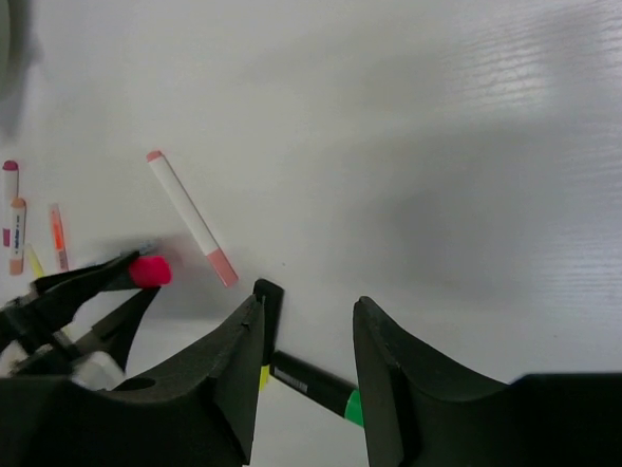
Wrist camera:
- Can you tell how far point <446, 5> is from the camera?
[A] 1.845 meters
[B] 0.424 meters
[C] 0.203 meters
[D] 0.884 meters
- [C]
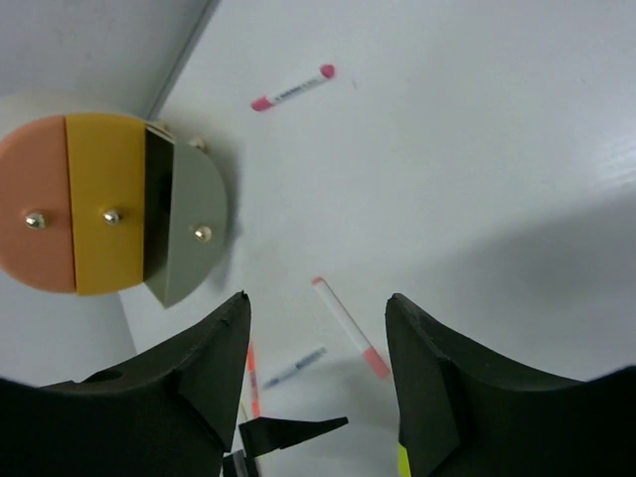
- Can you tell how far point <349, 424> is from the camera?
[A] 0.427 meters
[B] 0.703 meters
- [A]
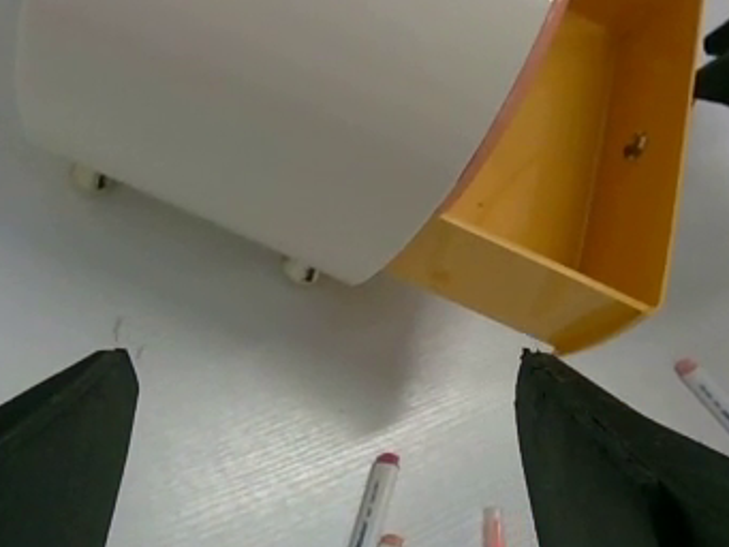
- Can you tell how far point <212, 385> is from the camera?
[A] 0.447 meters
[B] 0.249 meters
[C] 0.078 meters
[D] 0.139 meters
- [A]
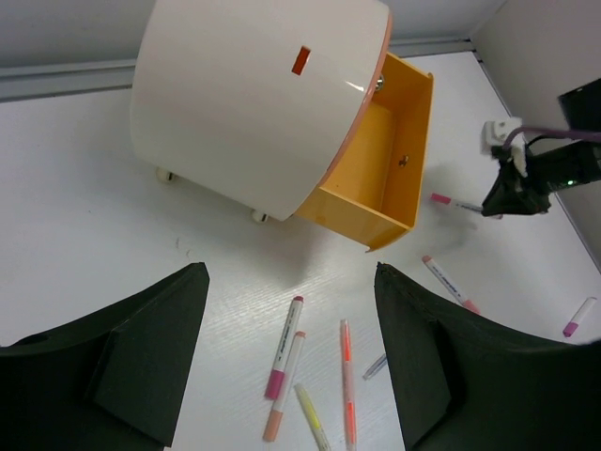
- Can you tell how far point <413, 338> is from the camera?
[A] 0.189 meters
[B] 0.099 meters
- [B]
